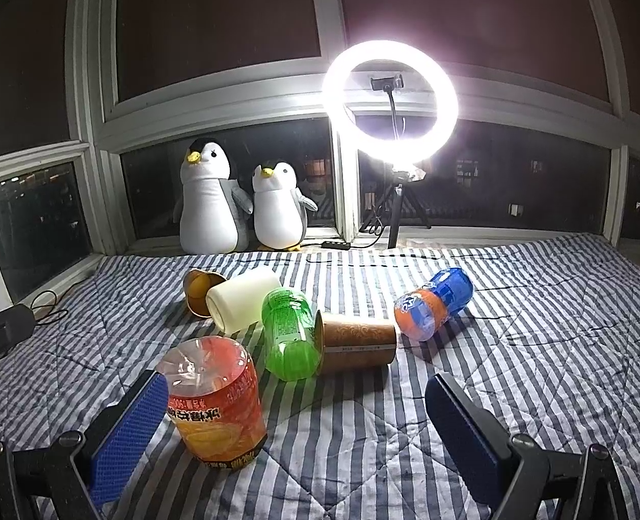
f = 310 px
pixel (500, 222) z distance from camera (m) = 0.789
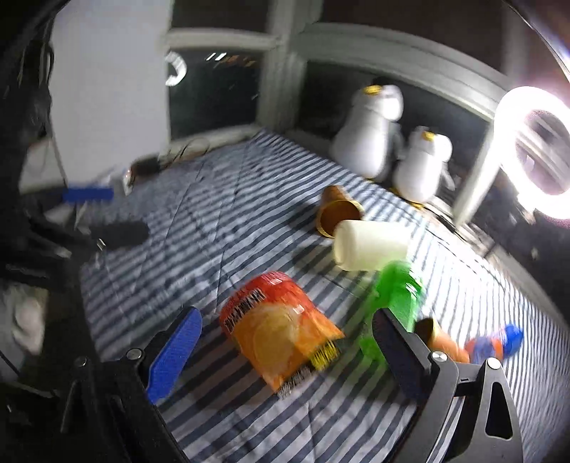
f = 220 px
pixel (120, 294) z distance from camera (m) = 0.236
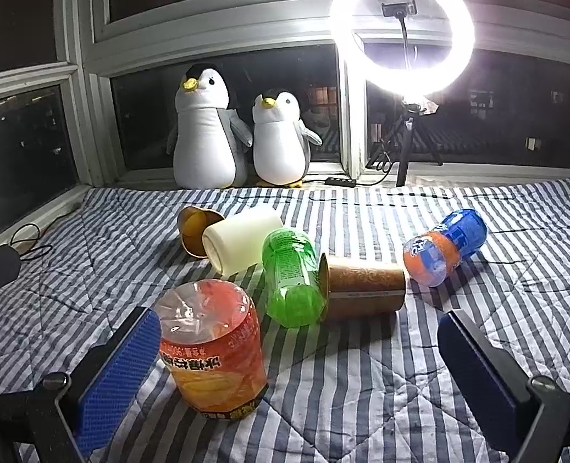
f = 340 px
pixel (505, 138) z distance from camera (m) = 0.702
